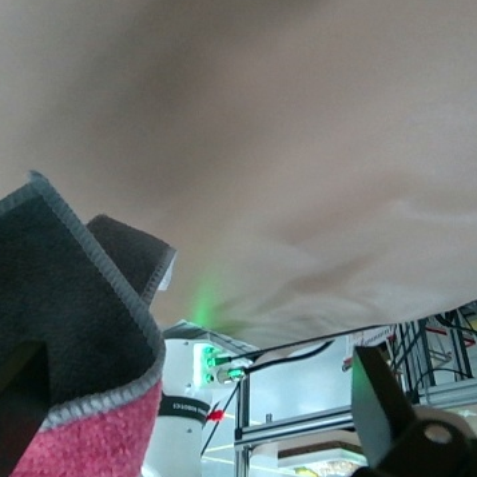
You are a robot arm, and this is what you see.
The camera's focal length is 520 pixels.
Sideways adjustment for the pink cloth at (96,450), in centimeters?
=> left: 3.2 cm
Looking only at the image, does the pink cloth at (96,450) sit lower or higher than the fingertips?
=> lower
